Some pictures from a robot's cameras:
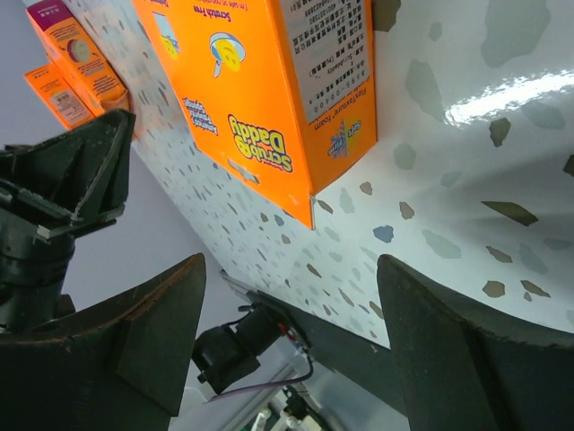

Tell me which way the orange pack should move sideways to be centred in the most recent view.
right
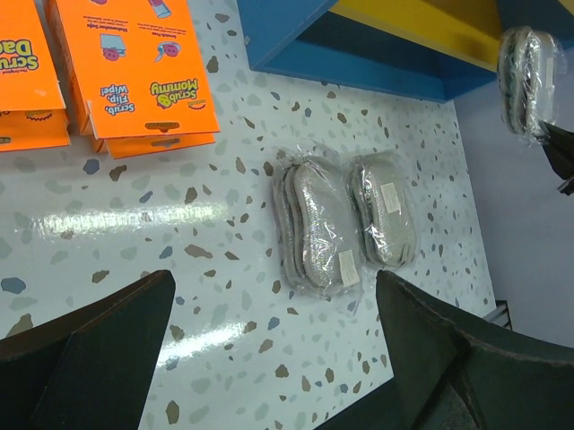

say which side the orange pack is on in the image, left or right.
left
